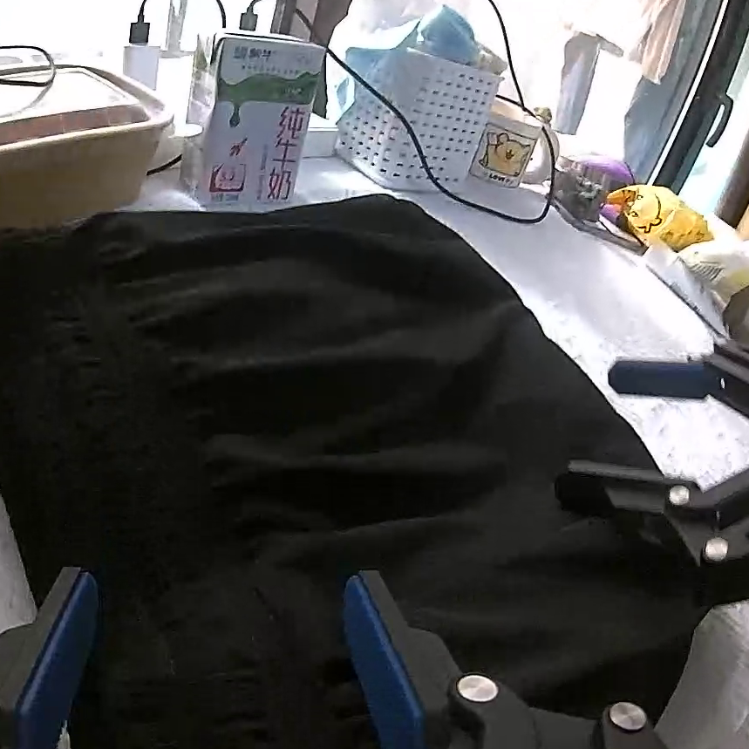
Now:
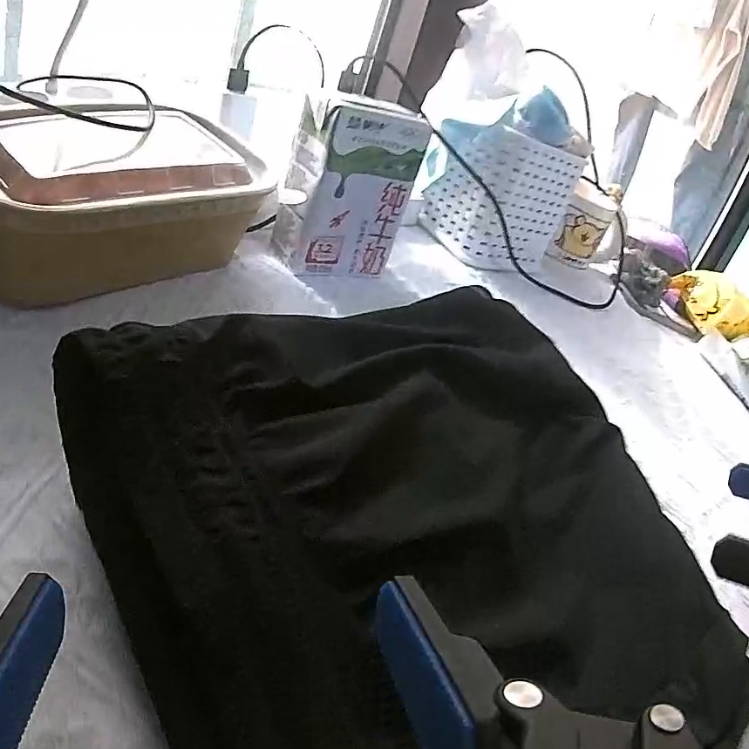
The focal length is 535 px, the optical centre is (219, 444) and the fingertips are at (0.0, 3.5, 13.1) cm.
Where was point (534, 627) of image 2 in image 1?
[473, 538]
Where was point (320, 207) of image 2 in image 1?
[217, 137]
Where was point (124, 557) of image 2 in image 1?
[13, 452]
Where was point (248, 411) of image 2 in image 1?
[128, 297]
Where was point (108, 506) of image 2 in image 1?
[2, 408]
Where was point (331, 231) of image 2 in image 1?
[232, 159]
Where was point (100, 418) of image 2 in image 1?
out of view
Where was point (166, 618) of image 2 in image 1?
[51, 509]
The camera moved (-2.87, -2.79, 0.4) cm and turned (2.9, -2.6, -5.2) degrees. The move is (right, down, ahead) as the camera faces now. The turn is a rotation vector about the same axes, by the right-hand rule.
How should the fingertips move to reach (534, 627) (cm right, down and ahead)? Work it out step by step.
Match in image 1: (473, 538)
Lens distortion: too large to triangulate
Estimated depth: about 15.0 cm
Right of the camera: about 10.6 cm
Down from the camera: about 6.2 cm
From the fingertips = (right, down, depth) - fingertips = (10.6, 6.2, 15.0) - (0.0, 3.5, 13.1) = (10.6, 2.7, 1.9) cm
Between the fingers? no
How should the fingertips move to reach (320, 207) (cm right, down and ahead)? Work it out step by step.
Match in image 1: (217, 137)
Lens distortion: too large to triangulate
Estimated depth: about 26.6 cm
Right of the camera: about 5.4 cm
Down from the camera: about -12.8 cm
From the fingertips = (right, down, depth) - fingertips = (5.4, -12.8, 26.6) - (0.0, 3.5, 13.1) = (5.4, -16.3, 13.5) cm
Between the fingers? no
